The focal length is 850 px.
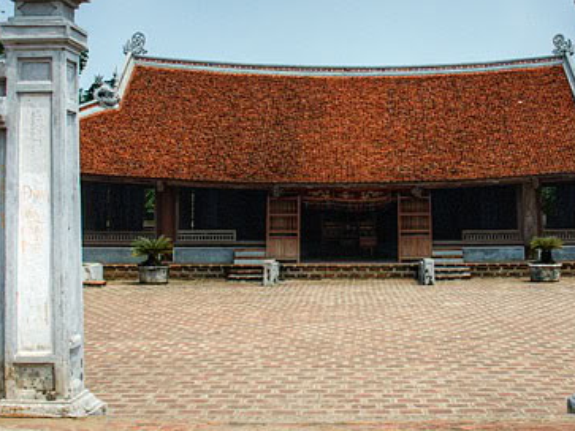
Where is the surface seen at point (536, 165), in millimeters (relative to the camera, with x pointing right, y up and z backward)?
(7181, 1439, -24067)

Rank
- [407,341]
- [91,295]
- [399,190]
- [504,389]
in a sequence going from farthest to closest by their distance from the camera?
[399,190] > [91,295] > [407,341] > [504,389]

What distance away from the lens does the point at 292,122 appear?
87.4ft

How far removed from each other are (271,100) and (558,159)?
9240 millimetres

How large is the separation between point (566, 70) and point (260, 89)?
9964 millimetres

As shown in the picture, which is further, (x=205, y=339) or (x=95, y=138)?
(x=95, y=138)

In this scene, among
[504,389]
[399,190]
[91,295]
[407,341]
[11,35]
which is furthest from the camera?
[399,190]

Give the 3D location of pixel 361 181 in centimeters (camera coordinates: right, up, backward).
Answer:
(217, 100, -2447)

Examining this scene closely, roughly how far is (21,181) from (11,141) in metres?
0.37

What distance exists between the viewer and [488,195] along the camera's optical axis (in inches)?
1032

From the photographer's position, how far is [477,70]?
91.6ft

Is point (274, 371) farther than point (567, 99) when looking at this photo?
No

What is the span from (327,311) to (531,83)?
526 inches

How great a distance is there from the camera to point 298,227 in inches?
991

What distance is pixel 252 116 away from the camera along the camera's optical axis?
2683 cm

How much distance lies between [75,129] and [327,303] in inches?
461

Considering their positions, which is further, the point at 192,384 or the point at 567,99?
the point at 567,99

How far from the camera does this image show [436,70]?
92.8ft

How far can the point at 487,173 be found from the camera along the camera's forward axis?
24224mm

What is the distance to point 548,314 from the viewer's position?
55.1ft

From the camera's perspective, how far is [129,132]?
25404 mm

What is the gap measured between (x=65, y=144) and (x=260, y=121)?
62.5 ft

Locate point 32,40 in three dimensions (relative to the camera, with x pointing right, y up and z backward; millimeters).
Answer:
(-2319, 1601, -7767)
